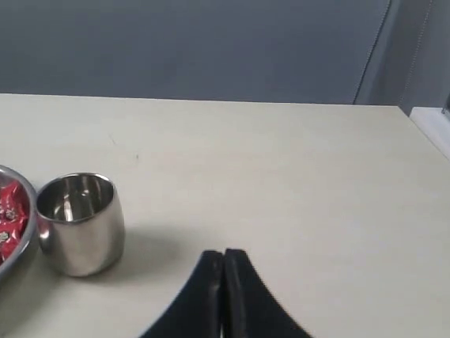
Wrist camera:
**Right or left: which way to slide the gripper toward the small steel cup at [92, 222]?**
Left.

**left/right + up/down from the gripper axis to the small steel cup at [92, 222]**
Left by 10.7 cm / down by 7.9 cm.

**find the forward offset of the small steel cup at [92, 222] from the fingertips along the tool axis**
18.8 cm.

